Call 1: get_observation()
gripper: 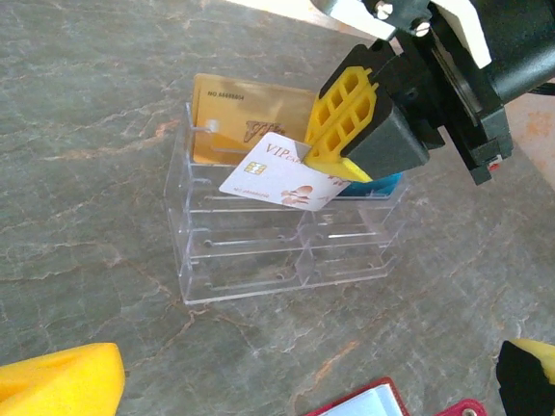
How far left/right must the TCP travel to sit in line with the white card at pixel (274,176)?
2.2cm left

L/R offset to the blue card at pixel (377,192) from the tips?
6.2cm right

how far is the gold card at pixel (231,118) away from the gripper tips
20.3cm

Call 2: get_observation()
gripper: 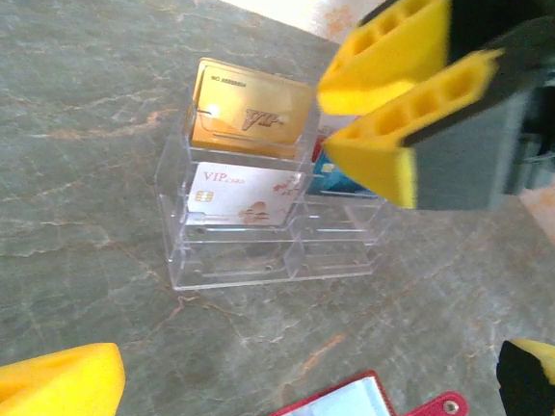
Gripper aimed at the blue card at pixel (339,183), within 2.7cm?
Nope

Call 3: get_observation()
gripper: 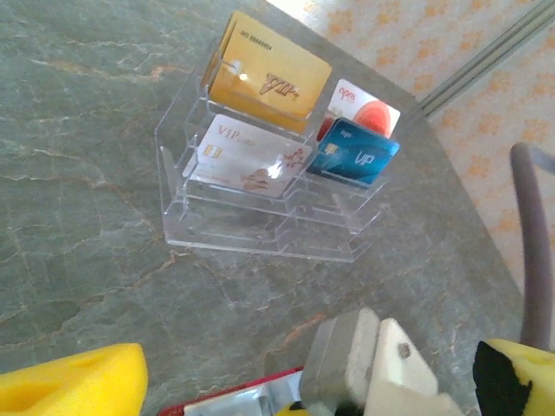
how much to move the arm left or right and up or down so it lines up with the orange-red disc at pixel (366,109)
5.1cm right, 1.4cm up

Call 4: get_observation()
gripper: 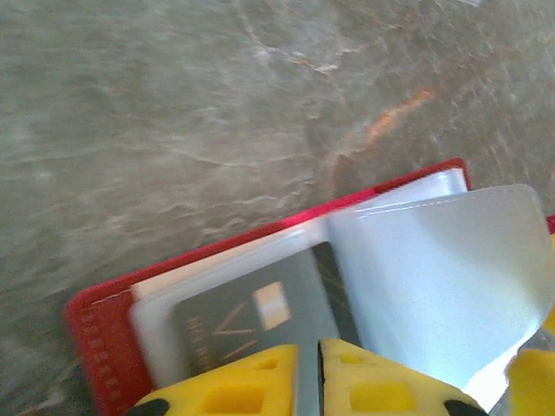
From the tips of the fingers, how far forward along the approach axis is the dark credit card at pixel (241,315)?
0.6cm

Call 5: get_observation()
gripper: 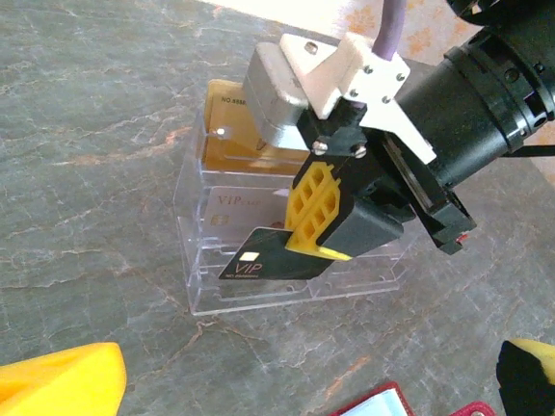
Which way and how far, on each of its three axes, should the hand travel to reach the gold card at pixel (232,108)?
5.0cm left, 3.1cm up, 18.3cm forward

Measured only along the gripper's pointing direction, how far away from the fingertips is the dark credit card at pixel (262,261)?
14.3cm

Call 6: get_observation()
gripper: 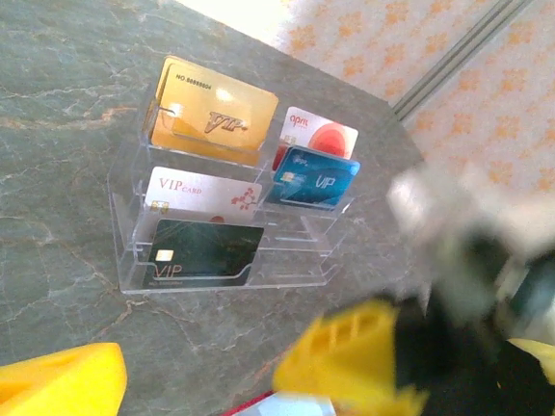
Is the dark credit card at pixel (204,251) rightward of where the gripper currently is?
Nope

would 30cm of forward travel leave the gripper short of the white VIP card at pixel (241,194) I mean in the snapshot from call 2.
Nope

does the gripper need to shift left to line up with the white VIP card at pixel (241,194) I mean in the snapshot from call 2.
Yep

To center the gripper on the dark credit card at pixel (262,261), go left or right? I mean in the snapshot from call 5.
Left

